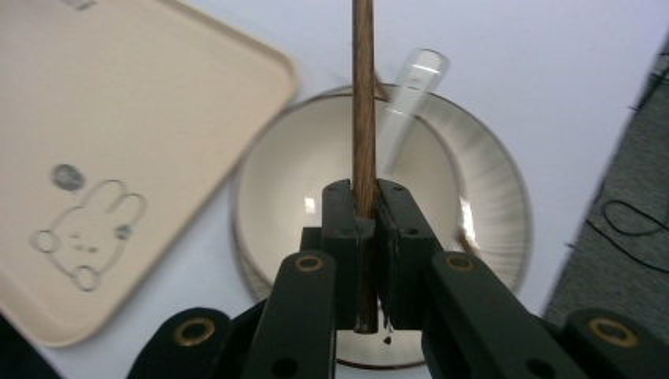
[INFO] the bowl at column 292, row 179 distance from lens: 20 cm
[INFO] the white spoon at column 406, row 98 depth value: 18 cm
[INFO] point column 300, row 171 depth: 20 cm
